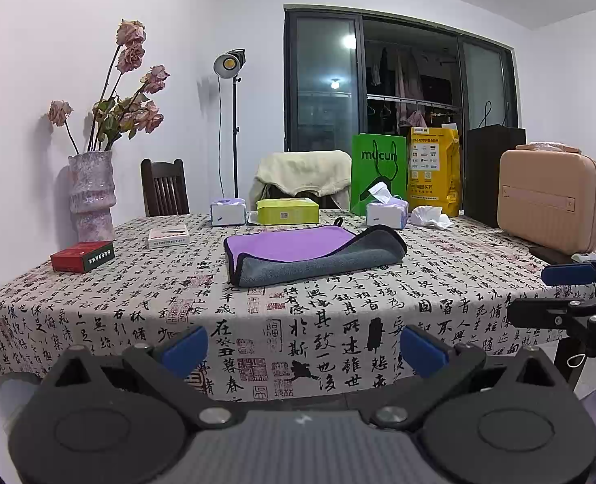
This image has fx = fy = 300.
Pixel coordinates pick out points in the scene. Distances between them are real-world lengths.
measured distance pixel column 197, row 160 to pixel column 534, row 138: 322 centimeters
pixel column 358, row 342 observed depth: 34 centimeters
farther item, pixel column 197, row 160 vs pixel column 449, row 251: pixel column 197, row 160
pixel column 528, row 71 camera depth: 216 centimeters
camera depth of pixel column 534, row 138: 233 centimeters
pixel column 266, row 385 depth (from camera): 35 centimeters
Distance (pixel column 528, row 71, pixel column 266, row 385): 374 centimeters
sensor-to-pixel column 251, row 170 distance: 221 centimeters
